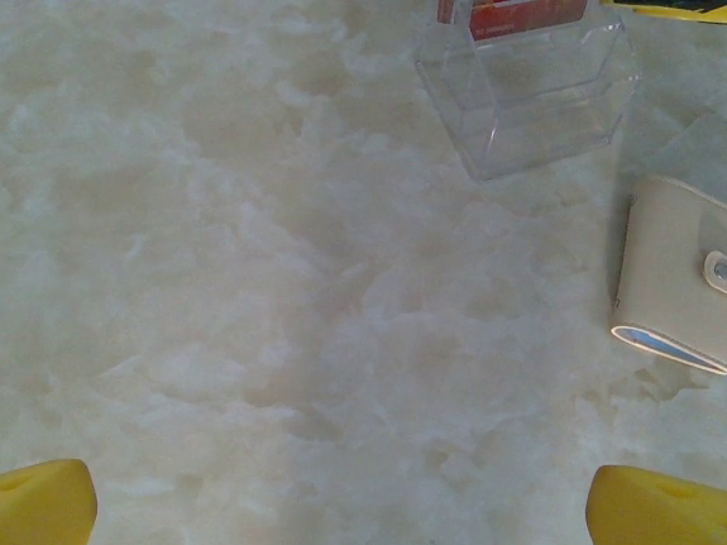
1. The distance from the gripper fingertips to the wallet seen at (683, 290) is what (millimeters)?
Roughly 272 mm.
